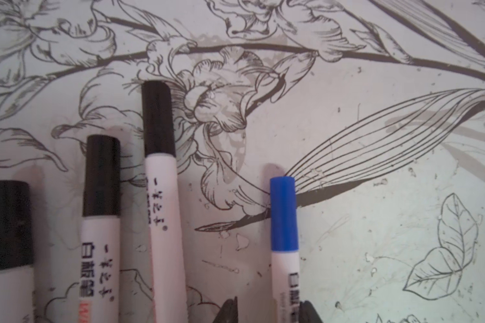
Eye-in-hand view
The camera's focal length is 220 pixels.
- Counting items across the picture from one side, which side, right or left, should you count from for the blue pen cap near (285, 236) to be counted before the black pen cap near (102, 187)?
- Right.
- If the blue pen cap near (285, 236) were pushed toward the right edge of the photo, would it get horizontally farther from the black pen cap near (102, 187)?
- Yes.
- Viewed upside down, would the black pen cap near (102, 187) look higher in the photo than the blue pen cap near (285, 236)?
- No.
